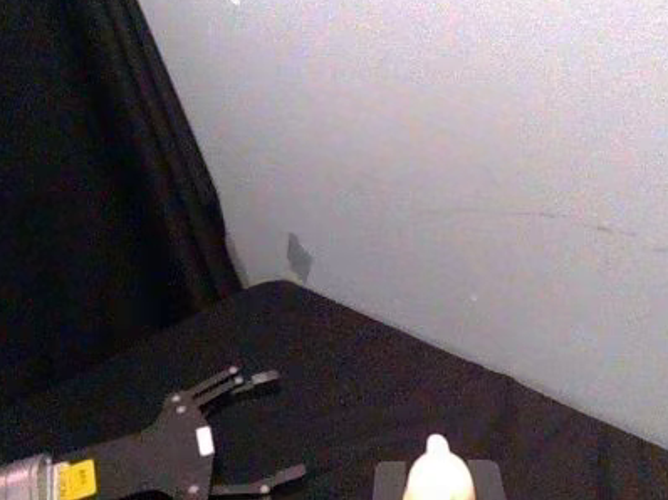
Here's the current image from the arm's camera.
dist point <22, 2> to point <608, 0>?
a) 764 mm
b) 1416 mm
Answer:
a
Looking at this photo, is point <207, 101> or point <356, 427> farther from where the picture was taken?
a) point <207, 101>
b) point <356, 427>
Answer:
a
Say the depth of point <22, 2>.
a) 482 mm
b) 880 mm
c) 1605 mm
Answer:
b
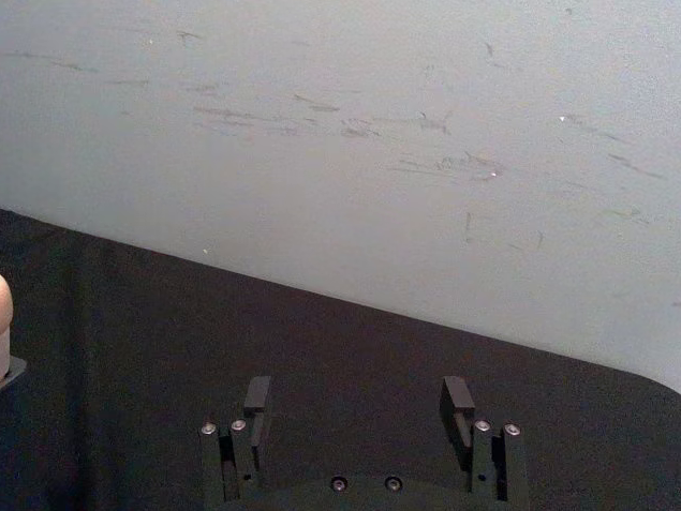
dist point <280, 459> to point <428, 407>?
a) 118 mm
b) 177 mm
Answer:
a
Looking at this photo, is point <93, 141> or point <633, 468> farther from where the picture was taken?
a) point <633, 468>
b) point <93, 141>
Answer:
b
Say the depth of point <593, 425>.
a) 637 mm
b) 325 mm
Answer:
b
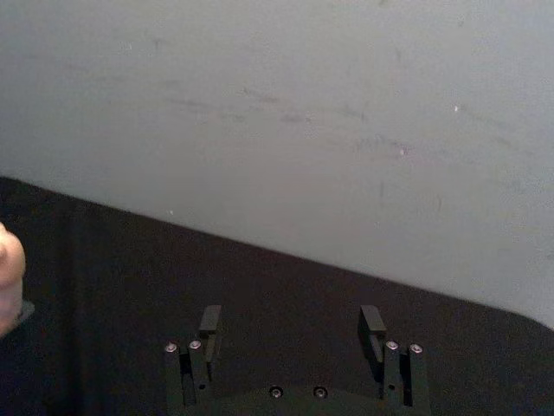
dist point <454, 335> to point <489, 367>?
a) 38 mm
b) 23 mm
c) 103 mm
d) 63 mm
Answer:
a
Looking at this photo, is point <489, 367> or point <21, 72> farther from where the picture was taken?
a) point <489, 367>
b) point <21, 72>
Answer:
b
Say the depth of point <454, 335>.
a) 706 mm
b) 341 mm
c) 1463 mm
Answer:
b
